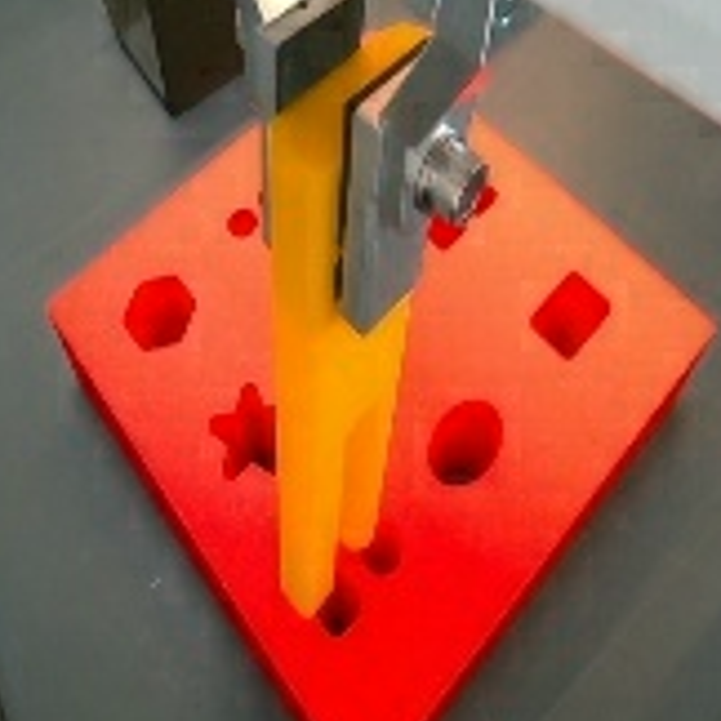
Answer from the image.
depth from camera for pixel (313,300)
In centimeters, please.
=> 14.8 cm
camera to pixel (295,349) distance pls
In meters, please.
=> 0.157 m
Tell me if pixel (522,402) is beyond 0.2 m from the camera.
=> yes
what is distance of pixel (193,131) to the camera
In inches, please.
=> 18.1 in
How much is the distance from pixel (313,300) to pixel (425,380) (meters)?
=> 0.179 m
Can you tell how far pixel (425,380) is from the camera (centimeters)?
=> 32.1 cm
